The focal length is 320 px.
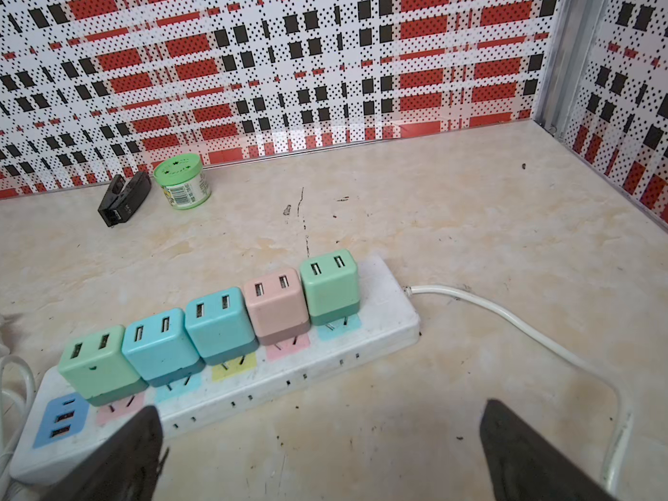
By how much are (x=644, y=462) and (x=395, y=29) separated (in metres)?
0.520

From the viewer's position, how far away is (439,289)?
0.985 ft

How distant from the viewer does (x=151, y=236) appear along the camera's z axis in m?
0.425

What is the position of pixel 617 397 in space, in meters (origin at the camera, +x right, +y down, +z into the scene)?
(0.185, 0.090, 0.225)

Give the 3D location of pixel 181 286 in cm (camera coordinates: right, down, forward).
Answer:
(-17.1, 3.7, 35.0)

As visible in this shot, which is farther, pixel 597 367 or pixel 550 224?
pixel 550 224

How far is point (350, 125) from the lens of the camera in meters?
0.578

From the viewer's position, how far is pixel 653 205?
40.4cm

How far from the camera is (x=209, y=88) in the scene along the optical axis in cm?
52.7

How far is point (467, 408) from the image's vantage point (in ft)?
0.757

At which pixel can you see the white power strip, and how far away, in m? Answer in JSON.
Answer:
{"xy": [299, 373], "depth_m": 0.238}

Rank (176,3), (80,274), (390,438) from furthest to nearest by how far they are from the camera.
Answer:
1. (176,3)
2. (80,274)
3. (390,438)

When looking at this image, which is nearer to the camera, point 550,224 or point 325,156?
point 550,224

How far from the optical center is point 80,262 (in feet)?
1.325

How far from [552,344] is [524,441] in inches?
8.07

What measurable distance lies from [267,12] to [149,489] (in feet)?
1.785

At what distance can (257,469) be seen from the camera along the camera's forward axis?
0.715 feet

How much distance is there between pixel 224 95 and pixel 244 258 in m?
0.318
